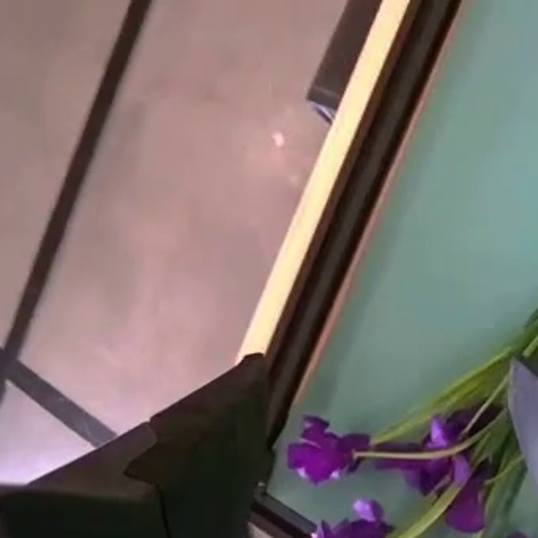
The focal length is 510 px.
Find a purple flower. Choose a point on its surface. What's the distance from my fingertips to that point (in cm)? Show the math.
Where the fingertips would meet: at (394, 378), depth ≈ 11.0 cm
Purple flower: at (319, 456), depth ≈ 24.2 cm
Ahead = object depth - fingertip depth = 24.2 - 11.0 = 13.2 cm
Right of the fingertips ≈ -2.3 cm
Down from the fingertips ≈ 6.1 cm
Distance = sqrt(ahead^2 + right^2 + down^2) = sqrt(13.2^2 + (-2.3)^2 + 6.1^2) = 14.7 cm
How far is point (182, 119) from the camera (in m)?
1.319
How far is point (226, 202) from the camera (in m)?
1.270
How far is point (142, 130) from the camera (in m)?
1.358
